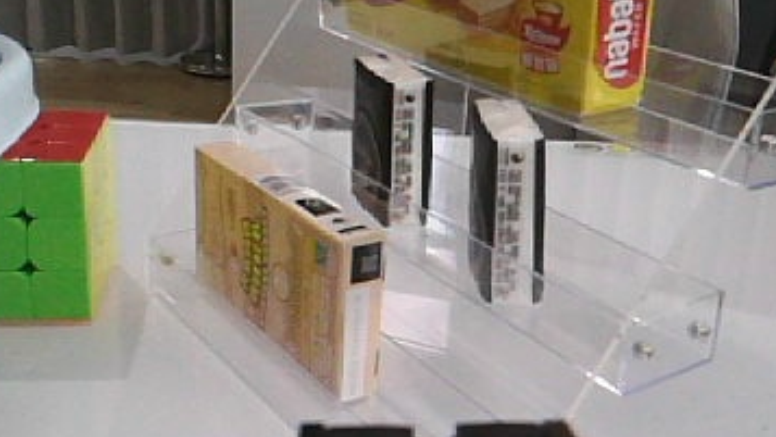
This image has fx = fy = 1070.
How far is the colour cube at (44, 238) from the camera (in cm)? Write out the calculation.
Physical size ≈ 11.8 cm
Opposite edges: (44, 111), (44, 325)
Size in pixels = 325 - 111 = 214 px
Depth = focal length · physical size / size in pixels = 1070 · 11.8 / 214 = 59.0 cm
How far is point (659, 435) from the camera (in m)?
0.50
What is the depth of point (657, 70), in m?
0.49
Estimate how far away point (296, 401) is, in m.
0.51
